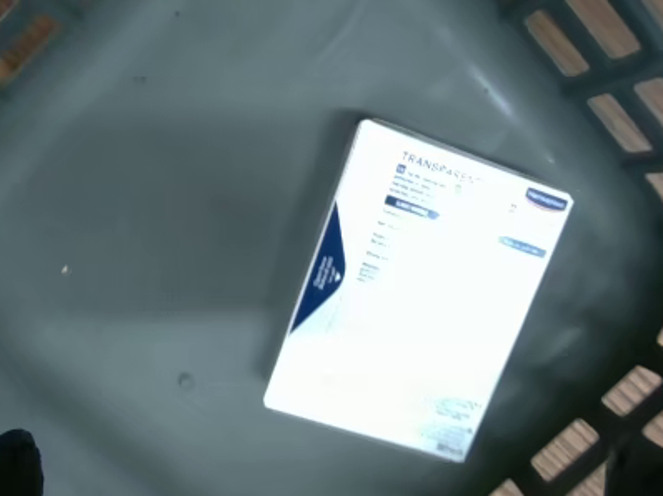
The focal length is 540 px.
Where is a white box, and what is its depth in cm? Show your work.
Pixel: (423, 287)
Edges: (370, 435), (468, 156)
Span in pixels = sqrt((468 - 370)^2 + (435 - 156)^2) = 296 px
Real span: about 11.1 cm
Depth = focal length * real span / span in pixels = 540 * 11.1 / 296 = 20.2 cm
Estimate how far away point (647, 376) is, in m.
0.209
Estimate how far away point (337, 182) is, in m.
0.195
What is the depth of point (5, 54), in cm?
16.5
